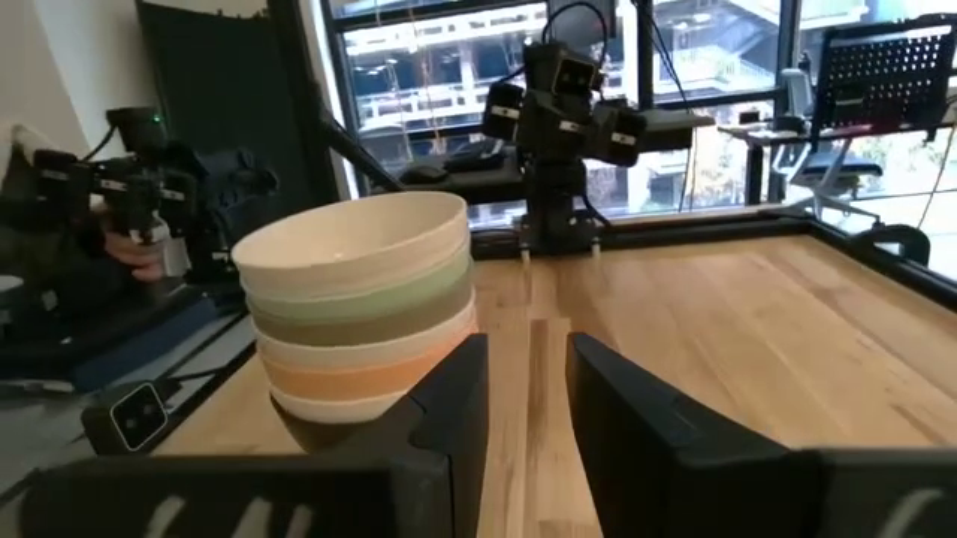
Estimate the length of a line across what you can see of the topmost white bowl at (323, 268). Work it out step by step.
Physical size: about 13.1 cm
Edges: (239, 267), (467, 226)
Size in the image = sqrt((467 - 239)^2 + (267 - 226)^2) = 232 px
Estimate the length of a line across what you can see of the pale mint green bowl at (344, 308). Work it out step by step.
Physical size: about 11.9 cm
Edges: (269, 313), (468, 268)
Size in the image = sqrt((468 - 269)^2 + (313 - 268)^2) = 204 px
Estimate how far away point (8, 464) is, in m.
1.328
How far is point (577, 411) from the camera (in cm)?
9.5
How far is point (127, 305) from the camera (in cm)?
153.2
